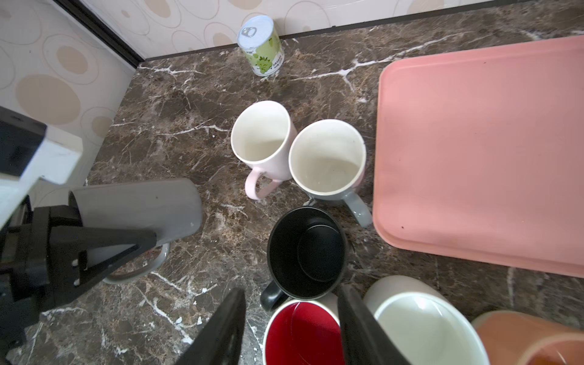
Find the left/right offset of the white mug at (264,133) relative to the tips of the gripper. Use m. 0.036 m to the left
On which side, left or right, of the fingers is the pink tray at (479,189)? Right
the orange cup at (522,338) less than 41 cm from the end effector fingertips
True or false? True
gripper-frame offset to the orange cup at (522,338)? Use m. 0.165 m to the right, then 0.071 m down, then 0.018 m forward
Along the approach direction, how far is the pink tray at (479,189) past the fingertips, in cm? 15.0 cm
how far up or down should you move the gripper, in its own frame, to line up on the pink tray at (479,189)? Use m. 0.032 m down
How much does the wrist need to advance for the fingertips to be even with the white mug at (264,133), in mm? 233 mm
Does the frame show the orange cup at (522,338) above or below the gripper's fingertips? Below
